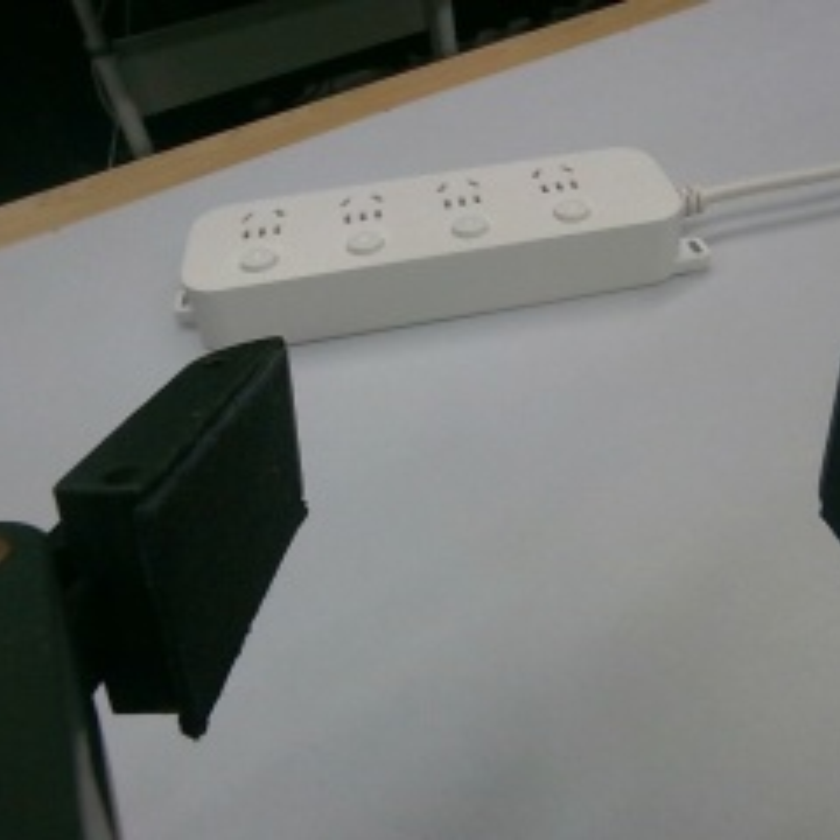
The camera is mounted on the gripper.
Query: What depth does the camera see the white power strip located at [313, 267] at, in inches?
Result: 11.5 inches
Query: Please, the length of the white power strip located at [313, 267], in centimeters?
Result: 19.8 centimeters
